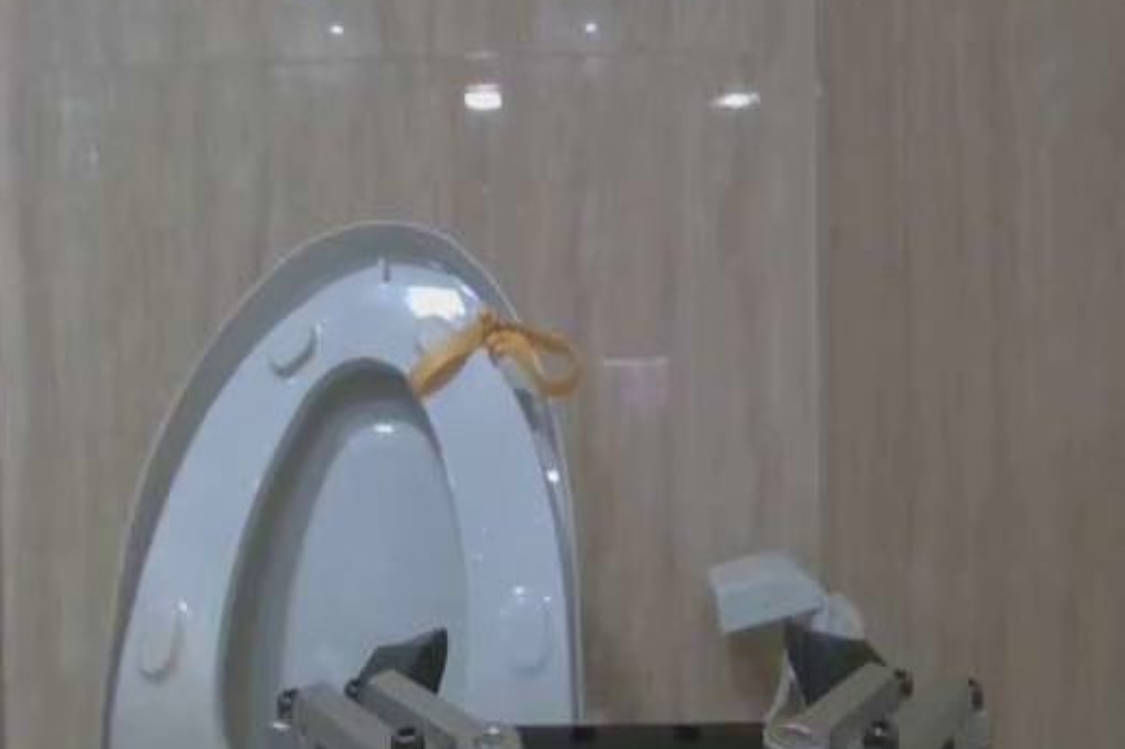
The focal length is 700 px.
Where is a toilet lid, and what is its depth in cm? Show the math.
Location: (329, 515)
Edge pixels: (122, 581), (574, 581)
Span in the image = 574 − 122 = 452 px
True span ≈ 38.6 cm
Distance from the camera = focal length × true span / span in the image = 700 × 38.6 / 452 = 59.8 cm
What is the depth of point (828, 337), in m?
0.869
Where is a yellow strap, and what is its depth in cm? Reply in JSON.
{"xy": [515, 341], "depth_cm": 60.9}
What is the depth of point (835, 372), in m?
0.844
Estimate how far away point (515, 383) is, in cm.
61.4
